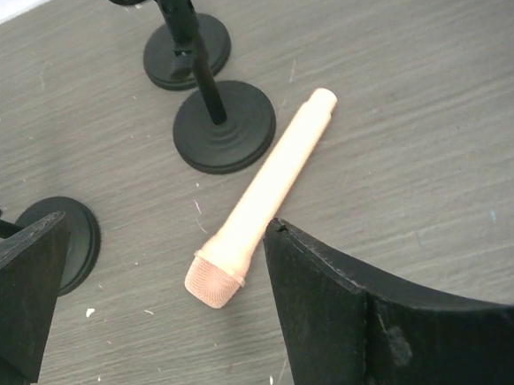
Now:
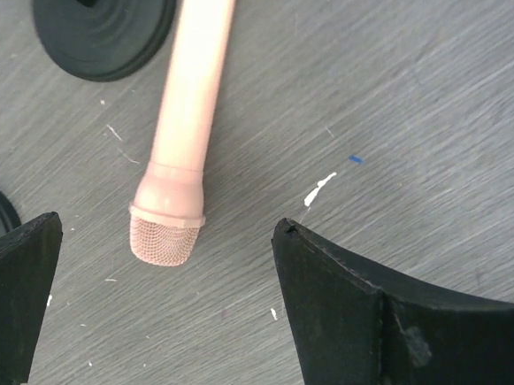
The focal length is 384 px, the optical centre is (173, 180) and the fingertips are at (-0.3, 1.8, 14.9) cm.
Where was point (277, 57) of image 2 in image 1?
[327, 196]
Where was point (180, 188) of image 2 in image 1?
[237, 250]
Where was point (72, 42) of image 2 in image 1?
[195, 140]
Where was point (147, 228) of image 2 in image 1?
[205, 267]
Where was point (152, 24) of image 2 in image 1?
[251, 149]
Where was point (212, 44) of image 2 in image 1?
[290, 171]
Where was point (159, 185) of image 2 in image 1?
[223, 243]
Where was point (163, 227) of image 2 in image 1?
[217, 270]
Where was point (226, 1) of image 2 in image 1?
[306, 149]
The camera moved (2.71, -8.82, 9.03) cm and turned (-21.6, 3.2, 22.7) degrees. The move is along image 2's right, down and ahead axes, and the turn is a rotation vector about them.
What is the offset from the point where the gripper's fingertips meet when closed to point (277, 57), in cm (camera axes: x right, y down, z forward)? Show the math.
Same point in image 1: (327, 196)
Lens distortion: small
With the camera's turn undone = (327, 196) rotated by (21.6, -3.2, -22.7) degrees = (279, -11)
Shift in y = -11 − 57 = -68 px
Pixels from centre = -11 − 180 = -191 px
Depth = (focal length × move down − pixels from centre × move ahead) ÷ shift = (384 × (-8.82) − (-191) × 9.03) ÷ (-68) = (-3386.88 − (-1724.73)) ÷ (-68) = -1662.15 ÷ (-68) = 24.4 cm
Right of the camera = (x − centre x) × depth ÷ focal length = (277 − 173) × 24.4 ÷ 384 = 6.6 cm
Down from the camera = (y − centre y) × depth ÷ focal length = (57 − 180) × 24.4 ÷ 384 = -7.8 cm
From the fingertips = (right, down, depth) − fingertips = (6.6, -7.8, 24.4) − (-0.3, 1.8, 14.9) = (6.9, -9.6, 9.5) cm
If I closed now, would that point be between the fingertips? no
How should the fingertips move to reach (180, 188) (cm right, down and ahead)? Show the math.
Same point in image 1: (237, 250)
Lens distortion: small
With the camera's turn undone = (237, 250) rotated by (21.6, -3.2, -22.7) degrees = (210, 81)
Shift in y = 81 − 188 = -107 px
Pixels from centre = 81 − 180 = -99 px
Depth = (focal length × move down − pixels from centre × move ahead) ÷ shift = (384 × (-8.82) − (-99) × 9.03) ÷ (-107) = (-3386.88 − (-893.97)) ÷ (-107) = -2492.91 ÷ (-107) = 23.3 cm
Right of the camera = (x − centre x) × depth ÷ focal length = (180 − 173) × 23.3 ÷ 384 = 0.4 cm
Down from the camera = (y − centre y) × depth ÷ focal length = (188 − 180) × 23.3 ÷ 384 = 0.5 cm
From the fingertips = (right, down, depth) − fingertips = (0.4, 0.5, 23.3) − (-0.3, 1.8, 14.9) = (0.7, -1.3, 8.4) cm
If I closed now, would that point be between the fingertips? no
